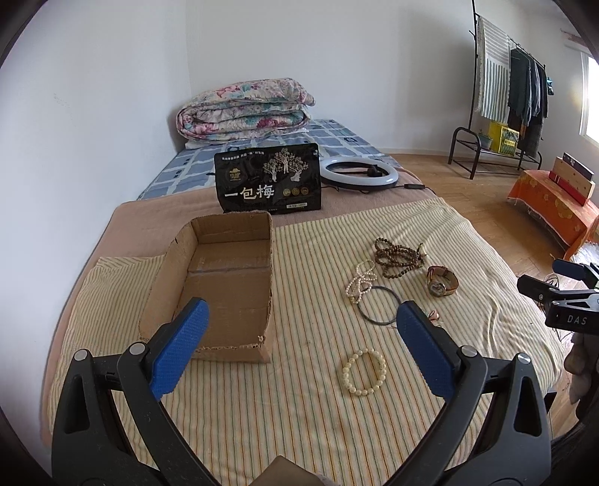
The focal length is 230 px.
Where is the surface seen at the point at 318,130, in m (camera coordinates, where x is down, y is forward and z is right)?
(-0.631, 1.284, 0.108)

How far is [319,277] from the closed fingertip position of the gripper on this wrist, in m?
0.246

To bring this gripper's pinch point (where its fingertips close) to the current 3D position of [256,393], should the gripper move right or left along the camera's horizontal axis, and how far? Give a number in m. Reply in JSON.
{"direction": "left", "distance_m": 0.053}

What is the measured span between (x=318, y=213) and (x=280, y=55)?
57.12 inches

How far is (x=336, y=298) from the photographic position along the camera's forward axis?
13.34 inches

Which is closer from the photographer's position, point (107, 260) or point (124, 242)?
point (107, 260)

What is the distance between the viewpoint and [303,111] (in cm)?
112.7

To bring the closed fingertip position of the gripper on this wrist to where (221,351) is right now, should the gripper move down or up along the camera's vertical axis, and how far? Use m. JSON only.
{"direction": "down", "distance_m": 0.090}

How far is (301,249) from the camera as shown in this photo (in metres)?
0.429

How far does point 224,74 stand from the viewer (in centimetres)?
128.6

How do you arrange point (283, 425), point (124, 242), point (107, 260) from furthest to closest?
point (124, 242) > point (107, 260) > point (283, 425)

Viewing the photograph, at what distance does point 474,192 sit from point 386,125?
91.4 cm

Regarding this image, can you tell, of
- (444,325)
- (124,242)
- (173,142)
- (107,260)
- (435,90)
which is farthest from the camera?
(435,90)

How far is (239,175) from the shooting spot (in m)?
0.492

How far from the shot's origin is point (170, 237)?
0.471 metres

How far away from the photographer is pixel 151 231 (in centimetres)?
49.1

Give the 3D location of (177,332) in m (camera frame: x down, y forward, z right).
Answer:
(0.039, 0.078, -0.050)

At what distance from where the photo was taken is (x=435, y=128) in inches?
68.71

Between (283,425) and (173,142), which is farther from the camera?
(173,142)

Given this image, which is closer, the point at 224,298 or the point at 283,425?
the point at 283,425

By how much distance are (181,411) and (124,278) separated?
0.979 feet

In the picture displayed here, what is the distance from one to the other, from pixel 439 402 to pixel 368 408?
3.75 inches

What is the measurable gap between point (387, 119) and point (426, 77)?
0.591 meters

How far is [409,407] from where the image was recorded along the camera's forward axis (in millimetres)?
196

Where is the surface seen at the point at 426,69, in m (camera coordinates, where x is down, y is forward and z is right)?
(-1.442, 1.383, 1.089)

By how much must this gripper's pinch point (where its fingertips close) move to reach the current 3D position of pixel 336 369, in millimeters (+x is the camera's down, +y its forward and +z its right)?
(132, 121, 45)

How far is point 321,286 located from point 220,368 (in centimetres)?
19.7
